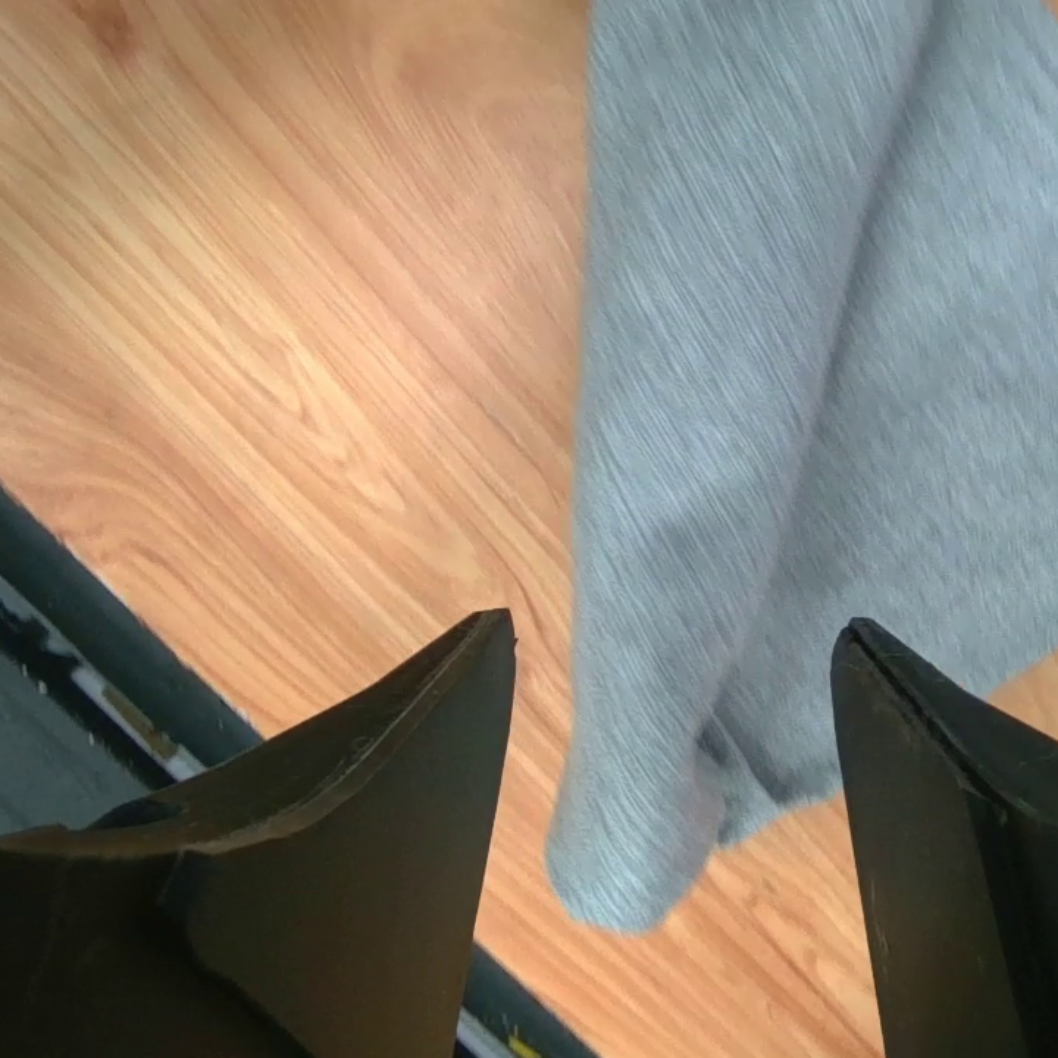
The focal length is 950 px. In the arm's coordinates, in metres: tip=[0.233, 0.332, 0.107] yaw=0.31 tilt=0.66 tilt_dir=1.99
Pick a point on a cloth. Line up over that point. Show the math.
Cloth: pixel (960, 387)
Spot straight below the gripper: (699, 529)
Offset right in the picture ≈ 0.060 m
Offset up in the picture ≈ 0.031 m
Picture right, in the arm's axes = (cos(yaw), sin(yaw)) = (cos(0.31), sin(0.31)) = (0.952, 0.305)
Picture up, in the arm's axes = (-sin(yaw), cos(yaw)) = (-0.305, 0.952)
Move = offset right × picture right + offset up × picture up = 0.060 × (0.952, 0.305) + 0.031 × (-0.305, 0.952) = (0.048, 0.048) m
Target = tip + move = (0.233, 0.332) + (0.048, 0.048) = (0.281, 0.380) m
Distance to move = √(0.048² + 0.048²) = 0.068 m
Already lined up (within 0.02 m)? 0.068 ≥ 0.02, so no
